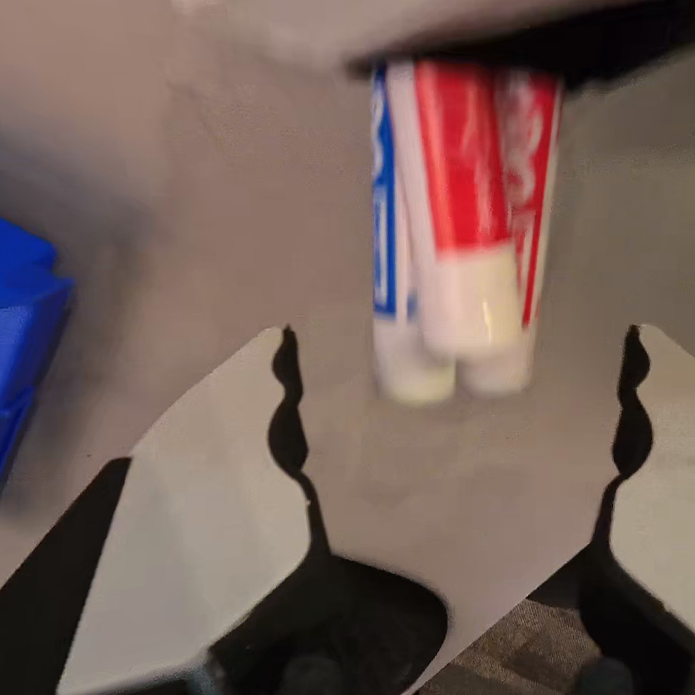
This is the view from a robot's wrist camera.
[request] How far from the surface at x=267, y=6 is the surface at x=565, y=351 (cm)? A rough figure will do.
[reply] 24
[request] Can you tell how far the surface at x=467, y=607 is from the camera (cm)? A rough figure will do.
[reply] 36
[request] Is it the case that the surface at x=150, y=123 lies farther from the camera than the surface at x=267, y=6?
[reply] yes
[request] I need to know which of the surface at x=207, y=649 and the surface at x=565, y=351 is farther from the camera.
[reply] surface at x=565, y=351
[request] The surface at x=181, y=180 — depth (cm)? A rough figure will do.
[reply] 26
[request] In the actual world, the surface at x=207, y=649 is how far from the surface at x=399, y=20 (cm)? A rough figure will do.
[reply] 7
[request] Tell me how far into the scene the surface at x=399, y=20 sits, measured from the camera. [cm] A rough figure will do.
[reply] 7
